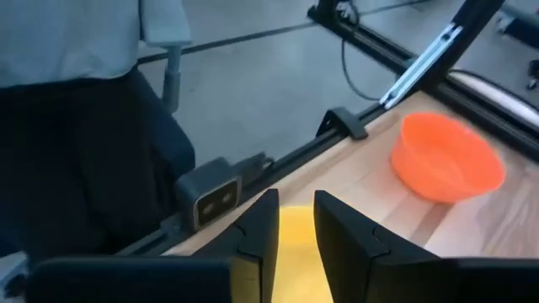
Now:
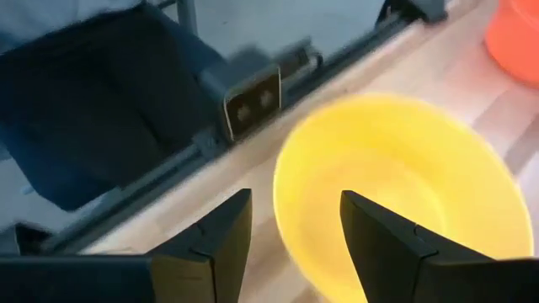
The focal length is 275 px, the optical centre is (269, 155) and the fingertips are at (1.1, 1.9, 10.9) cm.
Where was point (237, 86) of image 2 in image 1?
[206, 189]
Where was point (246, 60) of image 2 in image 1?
[214, 167]
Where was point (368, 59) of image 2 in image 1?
[309, 165]
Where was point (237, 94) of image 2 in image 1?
[206, 194]
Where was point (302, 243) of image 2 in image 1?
out of view
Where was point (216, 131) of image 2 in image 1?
[182, 221]
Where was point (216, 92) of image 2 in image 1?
[190, 194]
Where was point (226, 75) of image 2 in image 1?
[198, 180]
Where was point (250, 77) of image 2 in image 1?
[216, 184]
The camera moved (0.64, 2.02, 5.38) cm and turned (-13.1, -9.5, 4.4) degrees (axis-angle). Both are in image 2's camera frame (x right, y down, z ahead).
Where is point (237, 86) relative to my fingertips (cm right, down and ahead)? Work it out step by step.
Match in image 1: (206, 189)
Lens distortion: small
Corrected for the turn = (206, 189) rotated by (13.1, 9.5, -4.4) degrees = (253, 129)
Shift in y = 129 - 86 = 43 px
Pixels from centre = 129 - 155 = -26 px
Depth = (focal length · move down - pixels from centre · move ahead) / shift = (275 · 2.02 - (-26) · 5.38) / 43 = (555.5 - (-139.88)) / 43 = 695.38 / 43 = 16.2 cm
Right of the camera = (x - centre x) · depth / focal length = (237 - 269) · 16.2 / 275 = -1.9 cm
Down from the camera = (y - centre y) · depth / focal length = (86 - 155) · 16.2 / 275 = -4.1 cm
Offset = (right, down, depth) - fingertips = (-1.9, -4.1, 16.2) - (1.1, 1.9, 10.9) = (-3.0, -6.0, 5.3) cm
Between the fingers? no
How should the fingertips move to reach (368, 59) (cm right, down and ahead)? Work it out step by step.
Match in image 1: (309, 165)
Lens distortion: small
Corrected for the turn = (309, 165) rotated by (13.1, 9.5, -4.4) degrees = (357, 95)
Shift in y = 95 - 59 = 36 px
Pixels from centre = 95 - 155 = -60 px
Depth = (focal length · move down - pixels from centre · move ahead) / shift = (275 · 2.02 - (-60) · 5.38) / 36 = (555.5 - (-322.8)) / 36 = 878.3 / 36 = 24.4 cm
Right of the camera = (x - centre x) · depth / focal length = (368 - 269) · 24.4 / 275 = 8.8 cm
Down from the camera = (y - centre y) · depth / focal length = (59 - 155) · 24.4 / 275 = -8.5 cm
Offset = (right, down, depth) - fingertips = (8.8, -8.5, 24.4) - (1.1, 1.9, 10.9) = (7.7, -10.4, 13.5) cm
Between the fingers? no
